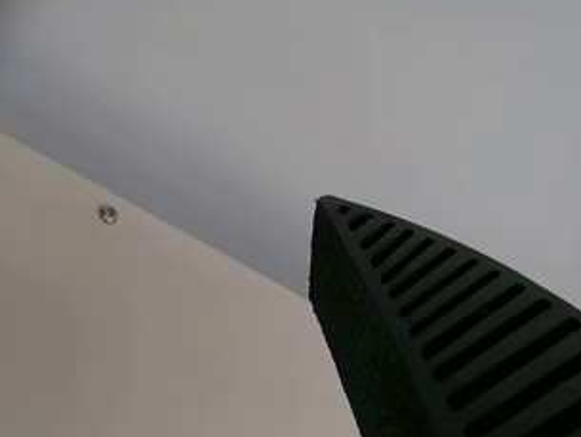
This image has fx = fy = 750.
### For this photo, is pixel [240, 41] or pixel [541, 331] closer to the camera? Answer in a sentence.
From the camera's viewpoint, the closer of pixel [240, 41] and pixel [541, 331] is pixel [541, 331].

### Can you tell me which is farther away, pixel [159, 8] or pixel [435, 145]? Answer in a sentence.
Measured from the camera, the farther of pixel [159, 8] and pixel [435, 145] is pixel [435, 145].

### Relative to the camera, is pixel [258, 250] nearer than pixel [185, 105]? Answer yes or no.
No

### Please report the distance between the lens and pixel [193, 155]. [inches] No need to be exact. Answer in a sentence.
The camera sees pixel [193, 155] at a depth of 20 in.

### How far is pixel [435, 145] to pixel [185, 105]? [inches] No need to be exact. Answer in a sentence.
The estimated distance from pixel [185, 105] to pixel [435, 145] is 7 in.

